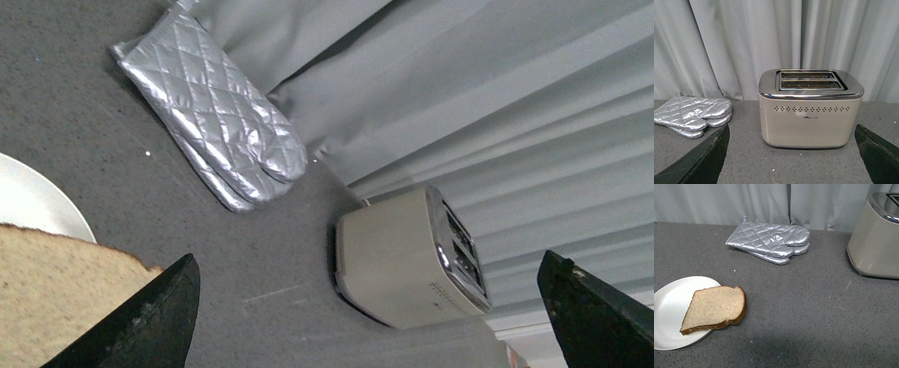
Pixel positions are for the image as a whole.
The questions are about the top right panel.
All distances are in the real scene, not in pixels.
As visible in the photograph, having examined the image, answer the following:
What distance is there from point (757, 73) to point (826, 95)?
0.312m

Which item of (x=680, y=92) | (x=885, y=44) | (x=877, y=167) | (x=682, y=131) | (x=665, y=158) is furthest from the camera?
(x=680, y=92)

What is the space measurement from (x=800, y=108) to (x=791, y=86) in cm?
7.3

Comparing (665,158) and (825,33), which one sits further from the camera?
(825,33)

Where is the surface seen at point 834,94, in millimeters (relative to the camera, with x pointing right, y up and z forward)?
(123, -2, 325)

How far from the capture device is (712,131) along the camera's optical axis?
48.5 cm

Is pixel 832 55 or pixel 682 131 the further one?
pixel 832 55

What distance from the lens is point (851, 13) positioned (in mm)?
471

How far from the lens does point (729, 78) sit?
578mm

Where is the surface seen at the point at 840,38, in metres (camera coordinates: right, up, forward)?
(0.219, 0.191, 0.523)

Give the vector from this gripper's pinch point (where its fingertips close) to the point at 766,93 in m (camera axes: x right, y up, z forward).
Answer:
(-0.032, 0.023, 0.237)

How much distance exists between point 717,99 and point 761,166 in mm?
305

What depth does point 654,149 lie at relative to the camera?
16.92 inches

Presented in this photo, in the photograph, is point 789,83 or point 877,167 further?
point 789,83

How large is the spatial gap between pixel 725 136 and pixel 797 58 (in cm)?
48.5

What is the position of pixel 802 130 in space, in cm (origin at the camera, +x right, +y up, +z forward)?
(6.4, -9.1, 37.6)

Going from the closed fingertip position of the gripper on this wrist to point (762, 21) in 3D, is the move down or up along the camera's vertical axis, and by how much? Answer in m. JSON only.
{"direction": "up", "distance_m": 0.245}

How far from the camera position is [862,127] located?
94 millimetres

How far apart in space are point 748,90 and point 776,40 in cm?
24.1

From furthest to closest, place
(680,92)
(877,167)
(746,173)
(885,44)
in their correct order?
1. (680,92)
2. (885,44)
3. (746,173)
4. (877,167)

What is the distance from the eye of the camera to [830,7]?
51.1 cm

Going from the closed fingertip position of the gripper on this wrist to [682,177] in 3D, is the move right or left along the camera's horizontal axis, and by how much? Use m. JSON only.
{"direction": "left", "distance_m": 0.044}

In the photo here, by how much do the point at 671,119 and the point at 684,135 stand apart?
7.2 cm

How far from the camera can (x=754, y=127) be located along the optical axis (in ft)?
1.638

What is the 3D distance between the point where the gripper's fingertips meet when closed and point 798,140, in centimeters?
31.4

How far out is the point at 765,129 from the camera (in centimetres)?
39.7

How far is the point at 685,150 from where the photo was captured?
0.426 m
